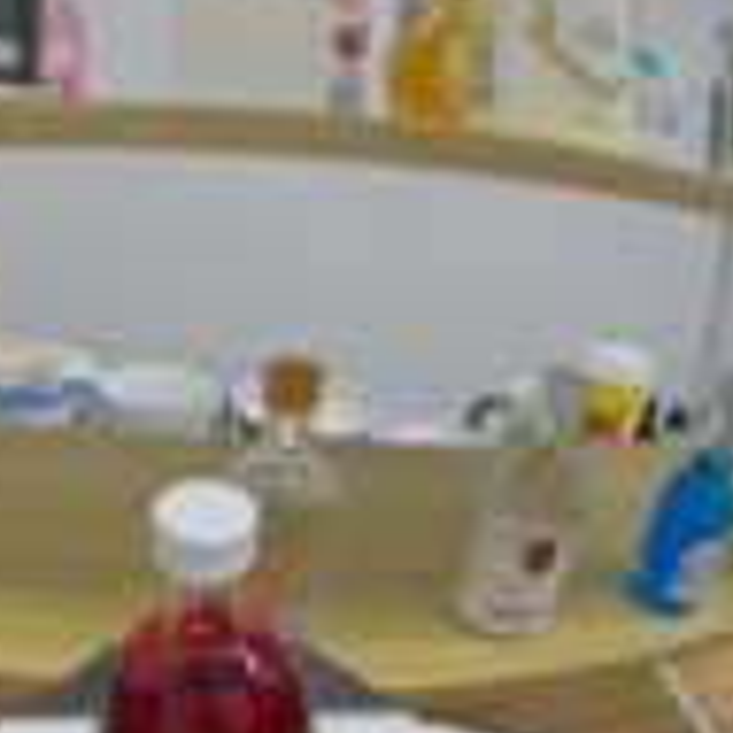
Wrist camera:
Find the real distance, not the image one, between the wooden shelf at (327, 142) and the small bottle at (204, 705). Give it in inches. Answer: Roughly 4.6 inches
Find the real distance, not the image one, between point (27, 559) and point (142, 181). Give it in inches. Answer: Roughly 70.6 inches
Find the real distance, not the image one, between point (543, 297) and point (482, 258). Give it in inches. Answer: Roughly 10.8 inches
